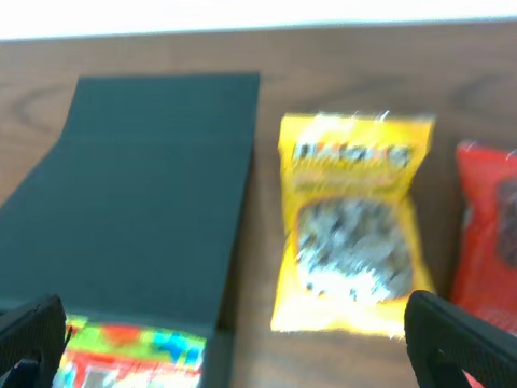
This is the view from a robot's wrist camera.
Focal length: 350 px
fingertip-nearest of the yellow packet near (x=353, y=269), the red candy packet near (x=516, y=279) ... The yellow packet
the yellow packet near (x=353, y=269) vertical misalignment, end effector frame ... 79 mm down
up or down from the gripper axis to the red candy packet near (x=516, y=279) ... Down
